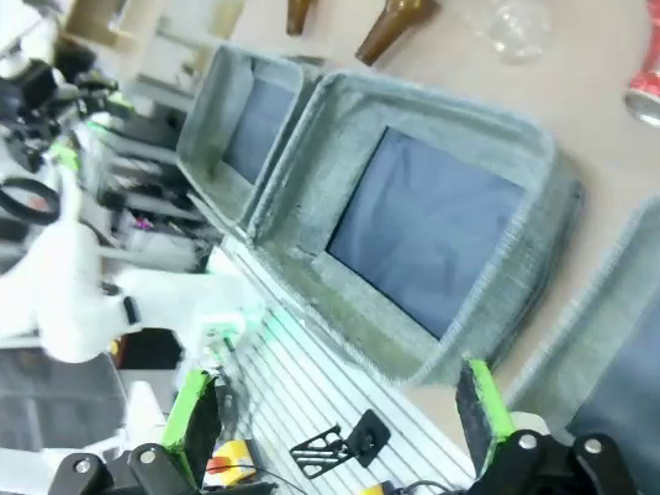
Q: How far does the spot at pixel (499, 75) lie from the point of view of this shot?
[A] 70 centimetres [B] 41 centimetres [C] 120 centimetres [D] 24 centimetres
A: [B]
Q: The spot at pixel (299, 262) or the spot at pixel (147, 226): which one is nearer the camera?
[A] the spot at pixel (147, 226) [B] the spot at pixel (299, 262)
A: [B]
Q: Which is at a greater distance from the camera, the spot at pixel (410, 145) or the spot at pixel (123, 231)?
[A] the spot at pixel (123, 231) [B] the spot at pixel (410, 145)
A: [A]
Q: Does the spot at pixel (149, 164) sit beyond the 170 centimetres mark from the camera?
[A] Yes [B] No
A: [A]
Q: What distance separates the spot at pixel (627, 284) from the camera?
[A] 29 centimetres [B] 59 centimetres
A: [A]
